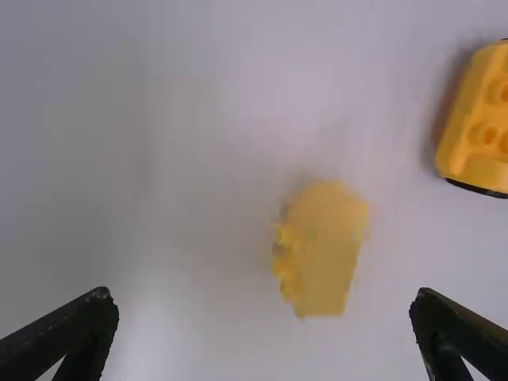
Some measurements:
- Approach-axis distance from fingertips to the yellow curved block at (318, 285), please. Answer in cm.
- 1.3 centimeters
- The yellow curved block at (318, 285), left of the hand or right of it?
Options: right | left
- right
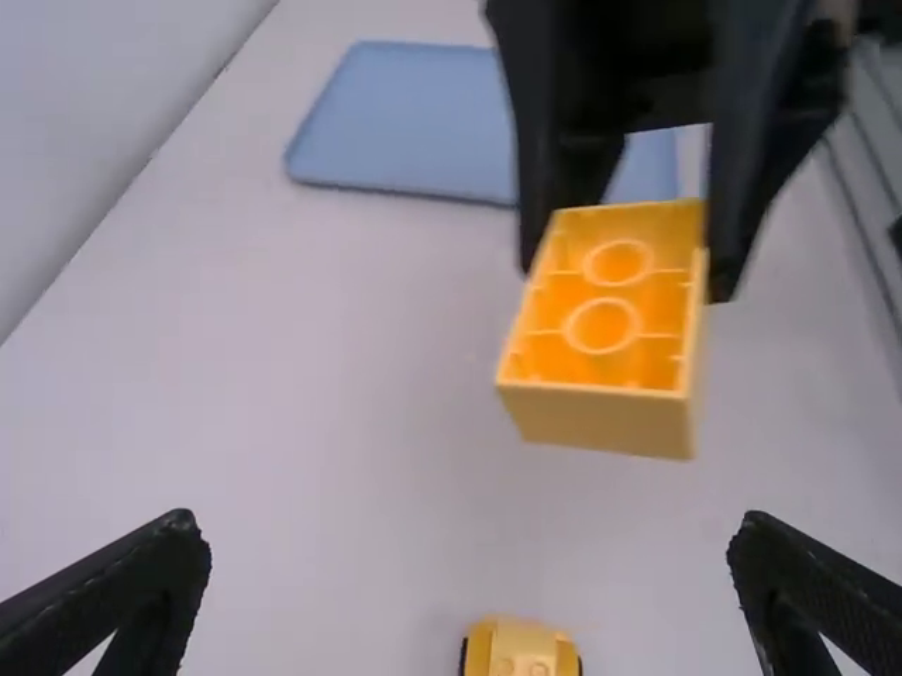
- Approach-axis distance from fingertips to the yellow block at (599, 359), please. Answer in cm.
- 1.2 centimeters
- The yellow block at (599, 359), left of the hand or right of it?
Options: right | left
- right
